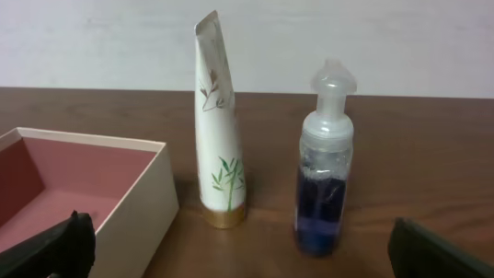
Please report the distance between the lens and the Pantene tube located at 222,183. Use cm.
28.3
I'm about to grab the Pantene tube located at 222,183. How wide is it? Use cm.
3.4
